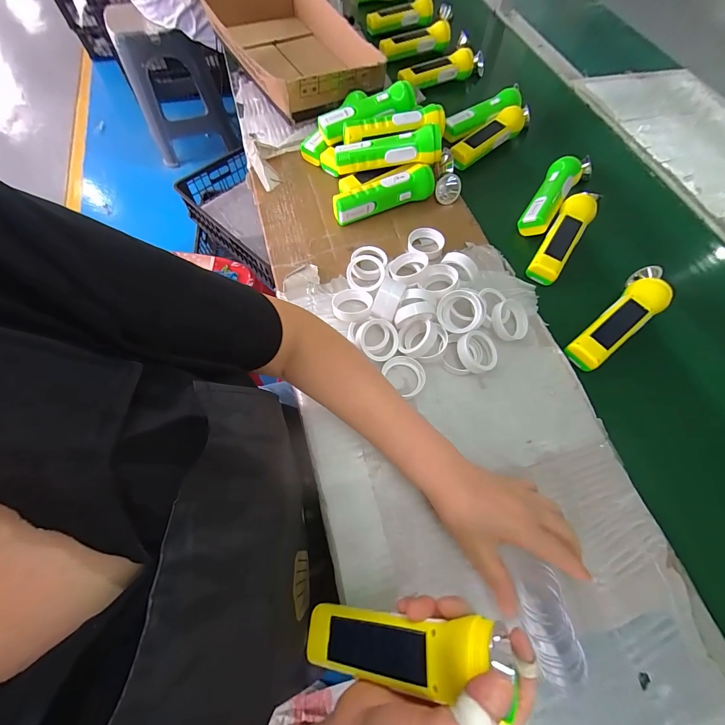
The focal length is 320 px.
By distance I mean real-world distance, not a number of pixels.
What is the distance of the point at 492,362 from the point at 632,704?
321 millimetres

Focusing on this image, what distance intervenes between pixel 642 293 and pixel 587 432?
196mm

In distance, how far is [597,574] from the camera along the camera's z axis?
0.311m

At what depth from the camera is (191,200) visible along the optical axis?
3.671ft

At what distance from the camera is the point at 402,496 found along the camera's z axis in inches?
13.50

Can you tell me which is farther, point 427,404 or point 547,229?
point 547,229

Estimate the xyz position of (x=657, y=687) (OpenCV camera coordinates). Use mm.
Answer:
(254, 279, 279)

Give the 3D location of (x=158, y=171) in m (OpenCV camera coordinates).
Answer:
(-0.885, -0.826, 1.404)

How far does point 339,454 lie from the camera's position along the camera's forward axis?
0.365 m

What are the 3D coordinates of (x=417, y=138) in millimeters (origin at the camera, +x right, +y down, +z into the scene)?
(79, -320, 463)

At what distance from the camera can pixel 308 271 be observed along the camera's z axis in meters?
0.463

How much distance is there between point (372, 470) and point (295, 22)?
0.834 meters

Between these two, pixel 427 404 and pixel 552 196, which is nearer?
pixel 427 404

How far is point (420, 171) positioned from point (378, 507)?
18.18 inches

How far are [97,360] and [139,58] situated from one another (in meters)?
1.328

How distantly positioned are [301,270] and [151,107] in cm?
112.3

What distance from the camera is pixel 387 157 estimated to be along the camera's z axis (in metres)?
0.474

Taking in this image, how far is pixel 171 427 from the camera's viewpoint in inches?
6.29

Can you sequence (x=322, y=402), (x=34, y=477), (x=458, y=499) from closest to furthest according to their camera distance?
(x=34, y=477) → (x=458, y=499) → (x=322, y=402)

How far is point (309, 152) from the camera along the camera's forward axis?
53.1 cm

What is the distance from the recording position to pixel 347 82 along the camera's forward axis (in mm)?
531

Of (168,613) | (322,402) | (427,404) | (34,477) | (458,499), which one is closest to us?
(34,477)

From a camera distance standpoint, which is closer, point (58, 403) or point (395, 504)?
point (58, 403)
